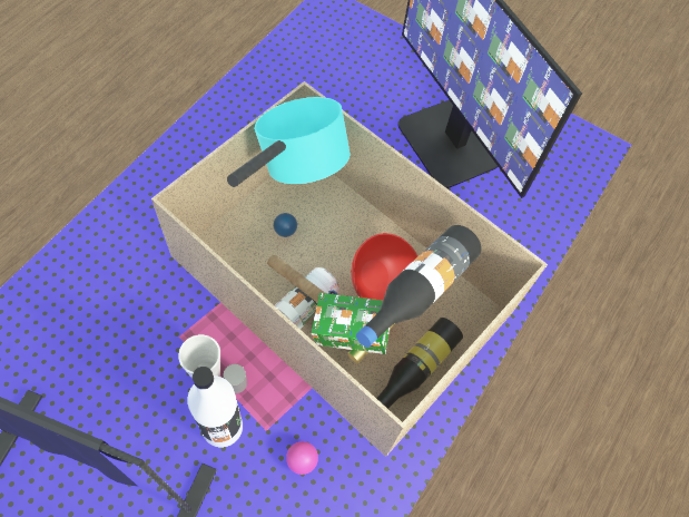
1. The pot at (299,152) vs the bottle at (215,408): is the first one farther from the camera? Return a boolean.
true
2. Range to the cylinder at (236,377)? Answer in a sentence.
The cylinder at (236,377) is at a depth of 1.22 meters.
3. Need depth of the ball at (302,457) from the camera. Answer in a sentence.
In this image, the depth of the ball at (302,457) is roughly 1.16 meters.
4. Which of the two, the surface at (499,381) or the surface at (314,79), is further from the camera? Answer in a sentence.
Of the pair the surface at (499,381) and the surface at (314,79), the one farther out is the surface at (499,381).
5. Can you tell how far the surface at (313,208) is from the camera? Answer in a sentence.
The distance from the camera to the surface at (313,208) is 1.46 meters.
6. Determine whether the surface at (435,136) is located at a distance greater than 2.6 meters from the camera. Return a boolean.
false
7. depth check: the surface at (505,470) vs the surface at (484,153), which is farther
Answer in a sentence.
As for the surface at (505,470) and the surface at (484,153), the farther away is the surface at (505,470).
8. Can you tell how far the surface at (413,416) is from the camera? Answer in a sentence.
The camera's distance to the surface at (413,416) comes out to 1.04 meters.
